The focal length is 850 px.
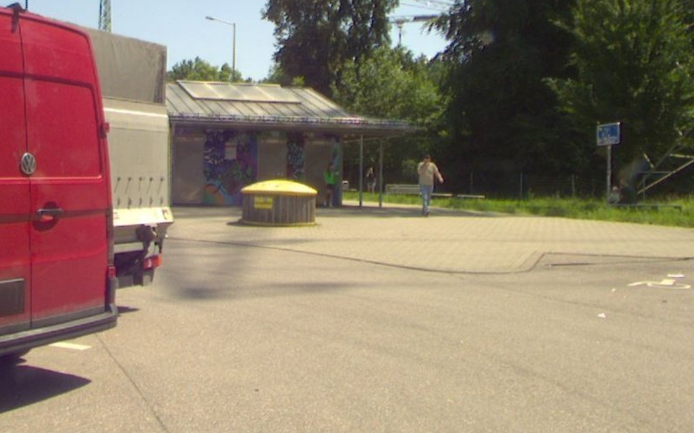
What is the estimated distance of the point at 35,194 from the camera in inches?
207

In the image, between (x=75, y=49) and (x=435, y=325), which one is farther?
(x=435, y=325)

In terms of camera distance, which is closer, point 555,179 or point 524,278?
point 524,278

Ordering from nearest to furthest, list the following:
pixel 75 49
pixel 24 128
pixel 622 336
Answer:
1. pixel 24 128
2. pixel 75 49
3. pixel 622 336

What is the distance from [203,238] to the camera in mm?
18643

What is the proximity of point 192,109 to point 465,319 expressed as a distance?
2035 cm

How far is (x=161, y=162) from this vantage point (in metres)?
9.21

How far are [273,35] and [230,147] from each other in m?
40.3

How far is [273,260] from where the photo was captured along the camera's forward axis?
14.8m

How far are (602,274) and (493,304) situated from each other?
4.02 meters

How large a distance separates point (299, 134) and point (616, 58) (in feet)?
39.7

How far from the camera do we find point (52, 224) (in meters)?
5.40

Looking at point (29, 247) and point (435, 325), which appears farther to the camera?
point (435, 325)

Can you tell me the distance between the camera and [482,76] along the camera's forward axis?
173 ft

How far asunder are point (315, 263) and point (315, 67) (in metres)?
54.0

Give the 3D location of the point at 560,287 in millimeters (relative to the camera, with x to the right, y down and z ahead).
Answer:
(2724, 882, 12103)

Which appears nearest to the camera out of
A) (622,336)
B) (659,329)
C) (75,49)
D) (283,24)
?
(75,49)

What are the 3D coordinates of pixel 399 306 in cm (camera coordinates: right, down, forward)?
(54, 98, 1006)

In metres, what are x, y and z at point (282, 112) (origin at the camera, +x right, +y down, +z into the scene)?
(-2.25, -3.48, 29.55)

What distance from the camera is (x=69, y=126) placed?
18.3 feet

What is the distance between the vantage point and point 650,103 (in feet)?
110

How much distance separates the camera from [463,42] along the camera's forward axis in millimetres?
57121

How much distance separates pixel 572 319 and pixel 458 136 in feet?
162
